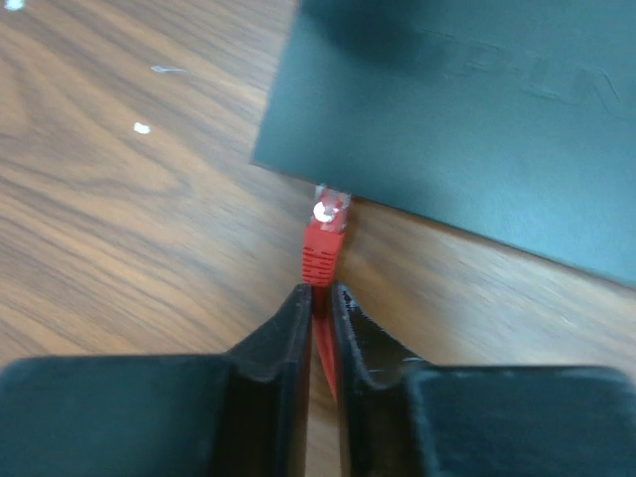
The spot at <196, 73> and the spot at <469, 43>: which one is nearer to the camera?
The spot at <469, 43>.
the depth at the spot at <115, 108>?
16.9 centimeters.
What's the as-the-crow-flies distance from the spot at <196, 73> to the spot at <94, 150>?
5.9 centimeters.
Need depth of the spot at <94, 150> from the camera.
17.3 centimeters.
